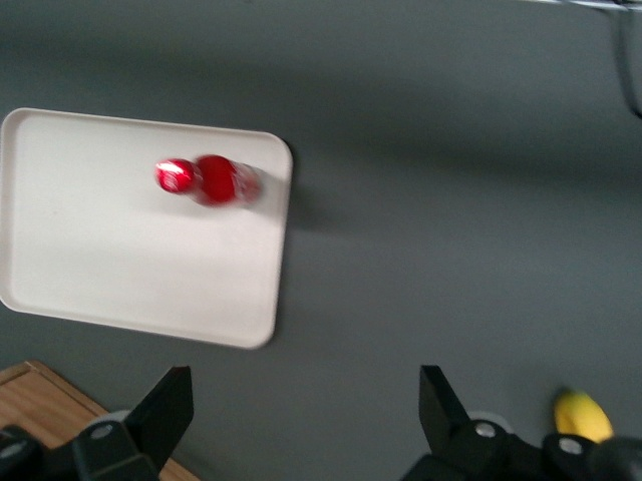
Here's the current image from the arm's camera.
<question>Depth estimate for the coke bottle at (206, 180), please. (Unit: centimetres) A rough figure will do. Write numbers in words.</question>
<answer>Thirty-five centimetres</answer>
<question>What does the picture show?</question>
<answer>A robot's-eye view of a dark grey surface with a white tray holding a blurry red bottle, a yellow object, part of a wooden item, and black gripper parts at the bottom edge.</answer>
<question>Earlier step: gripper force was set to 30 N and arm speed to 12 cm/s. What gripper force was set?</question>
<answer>30 N</answer>
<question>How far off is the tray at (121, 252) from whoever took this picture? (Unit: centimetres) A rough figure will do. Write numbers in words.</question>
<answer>Fifty centimetres</answer>
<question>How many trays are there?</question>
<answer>There is one tray.</answer>
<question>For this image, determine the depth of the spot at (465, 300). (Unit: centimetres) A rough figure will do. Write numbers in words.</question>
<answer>Forty-seven centimetres</answer>
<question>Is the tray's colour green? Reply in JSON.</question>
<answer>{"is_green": false, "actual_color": "white"}</answer>
